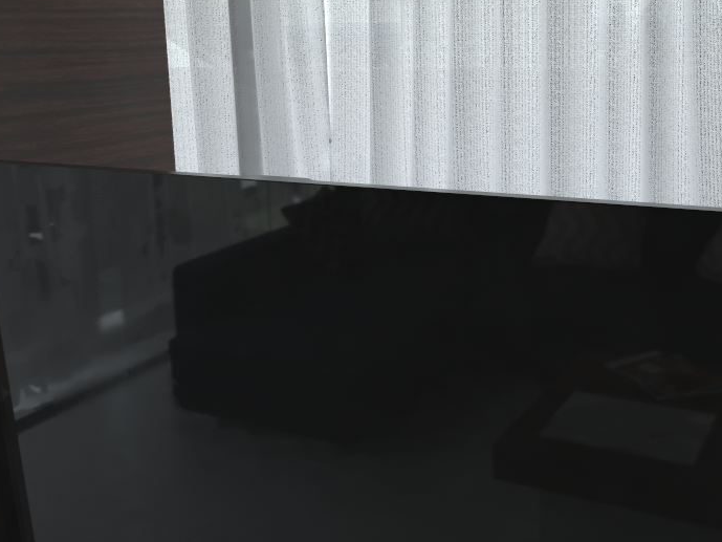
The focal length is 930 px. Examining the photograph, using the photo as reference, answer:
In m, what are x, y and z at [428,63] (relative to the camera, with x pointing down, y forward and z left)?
(-0.54, 2.37, -0.17)

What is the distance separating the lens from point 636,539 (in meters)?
0.89

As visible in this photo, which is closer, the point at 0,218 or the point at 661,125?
the point at 0,218

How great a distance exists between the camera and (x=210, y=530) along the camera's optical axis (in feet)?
3.89

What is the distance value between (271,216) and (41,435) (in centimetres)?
53

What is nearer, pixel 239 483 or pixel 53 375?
pixel 239 483

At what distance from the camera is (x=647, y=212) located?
80cm

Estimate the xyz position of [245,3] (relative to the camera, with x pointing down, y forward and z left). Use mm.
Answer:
(-766, 2618, 331)

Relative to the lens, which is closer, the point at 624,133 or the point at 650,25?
the point at 650,25

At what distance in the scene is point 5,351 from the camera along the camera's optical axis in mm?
1310

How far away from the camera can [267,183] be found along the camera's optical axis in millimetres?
1011

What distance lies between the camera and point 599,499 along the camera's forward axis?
0.90 m

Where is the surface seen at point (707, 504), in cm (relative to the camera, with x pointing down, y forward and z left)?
(21, 84, -31)

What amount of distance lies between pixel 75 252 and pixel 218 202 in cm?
25

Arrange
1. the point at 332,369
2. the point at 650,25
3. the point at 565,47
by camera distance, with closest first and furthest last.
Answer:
the point at 332,369 < the point at 650,25 < the point at 565,47

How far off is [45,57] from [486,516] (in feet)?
3.70

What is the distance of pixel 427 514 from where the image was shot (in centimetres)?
101

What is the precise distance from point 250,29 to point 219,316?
5.66 feet

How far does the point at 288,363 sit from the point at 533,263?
12.8 inches

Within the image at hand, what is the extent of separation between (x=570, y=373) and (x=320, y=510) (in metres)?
0.36

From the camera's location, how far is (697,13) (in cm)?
197

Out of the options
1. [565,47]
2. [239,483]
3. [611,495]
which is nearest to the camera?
[611,495]

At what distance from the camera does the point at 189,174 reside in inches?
42.0
